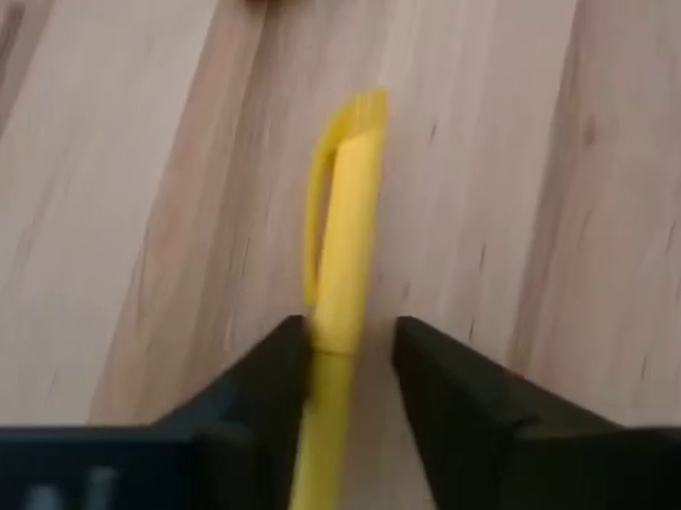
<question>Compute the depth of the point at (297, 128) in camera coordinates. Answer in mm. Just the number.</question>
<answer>107</answer>
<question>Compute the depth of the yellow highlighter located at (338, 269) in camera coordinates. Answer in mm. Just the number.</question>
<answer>93</answer>
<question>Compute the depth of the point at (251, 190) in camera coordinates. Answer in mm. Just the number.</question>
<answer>105</answer>
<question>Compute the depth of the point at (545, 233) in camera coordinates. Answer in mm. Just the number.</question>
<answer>108</answer>
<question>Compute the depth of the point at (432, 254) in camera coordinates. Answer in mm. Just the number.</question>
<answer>106</answer>
